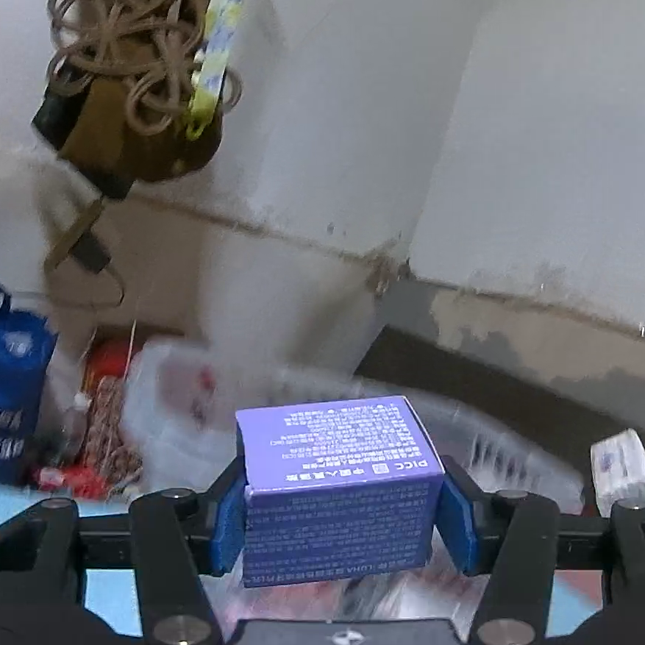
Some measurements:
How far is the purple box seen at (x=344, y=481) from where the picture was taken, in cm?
12.8cm.
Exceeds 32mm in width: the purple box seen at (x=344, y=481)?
Yes.
